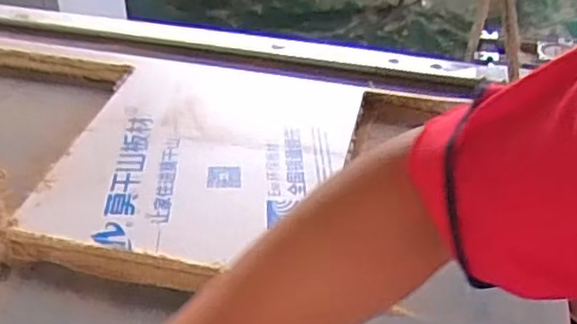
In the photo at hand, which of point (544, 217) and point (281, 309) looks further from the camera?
point (281, 309)

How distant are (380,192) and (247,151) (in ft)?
1.15

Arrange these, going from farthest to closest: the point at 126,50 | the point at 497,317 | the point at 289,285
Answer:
the point at 126,50 > the point at 497,317 > the point at 289,285

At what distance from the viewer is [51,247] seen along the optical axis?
1.985 feet

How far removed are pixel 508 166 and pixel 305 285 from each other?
132mm

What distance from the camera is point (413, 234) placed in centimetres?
39.4

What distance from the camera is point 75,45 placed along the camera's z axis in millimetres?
932

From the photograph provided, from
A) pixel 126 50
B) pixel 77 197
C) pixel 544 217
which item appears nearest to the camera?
pixel 544 217

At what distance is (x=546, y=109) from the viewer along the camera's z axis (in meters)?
0.33

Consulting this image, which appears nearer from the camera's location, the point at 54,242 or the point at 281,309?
the point at 281,309

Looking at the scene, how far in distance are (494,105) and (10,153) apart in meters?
0.57

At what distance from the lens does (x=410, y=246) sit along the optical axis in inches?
15.63

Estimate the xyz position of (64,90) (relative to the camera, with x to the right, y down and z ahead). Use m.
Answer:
(-0.290, -0.093, 0.871)

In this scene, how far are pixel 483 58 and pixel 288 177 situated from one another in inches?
15.28

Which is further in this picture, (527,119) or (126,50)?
(126,50)

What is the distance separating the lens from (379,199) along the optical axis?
0.39 meters

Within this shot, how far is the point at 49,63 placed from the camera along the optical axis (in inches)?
35.55

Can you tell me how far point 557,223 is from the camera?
31.6cm

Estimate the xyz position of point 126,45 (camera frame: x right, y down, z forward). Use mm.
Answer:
(-224, -161, 935)

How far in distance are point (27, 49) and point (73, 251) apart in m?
0.43

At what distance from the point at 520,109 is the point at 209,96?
1.716 ft

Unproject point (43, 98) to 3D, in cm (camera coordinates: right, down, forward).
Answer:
(-31.2, -8.0, 85.6)

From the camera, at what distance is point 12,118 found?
31.92 inches
